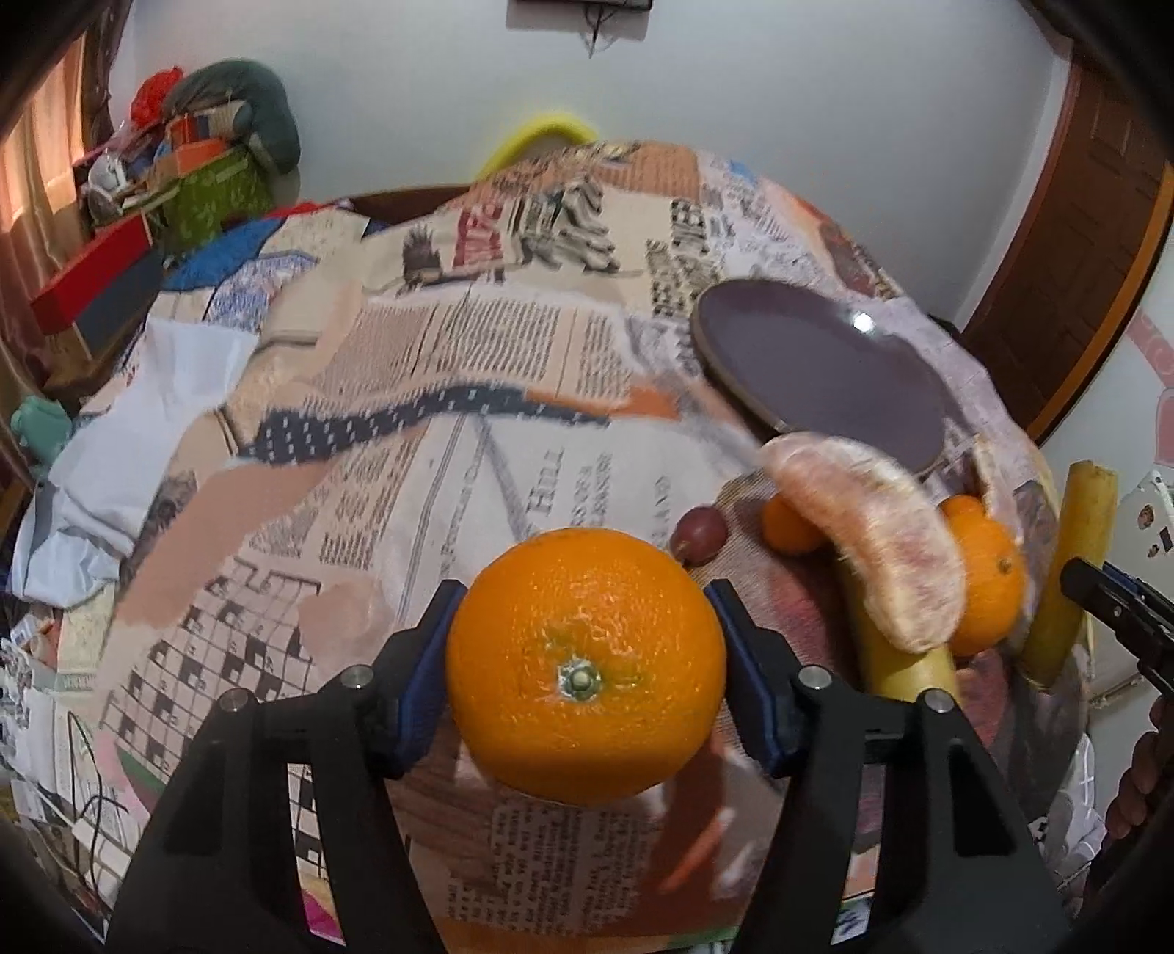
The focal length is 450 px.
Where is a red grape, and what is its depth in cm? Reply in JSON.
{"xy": [698, 533], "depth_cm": 16.4}
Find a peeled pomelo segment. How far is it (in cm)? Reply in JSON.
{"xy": [874, 544], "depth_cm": 13.7}
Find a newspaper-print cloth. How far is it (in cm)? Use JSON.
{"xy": [456, 456], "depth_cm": 18.0}
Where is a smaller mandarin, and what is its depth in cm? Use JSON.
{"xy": [789, 525], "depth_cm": 16.9}
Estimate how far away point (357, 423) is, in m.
0.212
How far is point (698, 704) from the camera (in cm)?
7.7
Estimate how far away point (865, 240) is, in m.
1.449
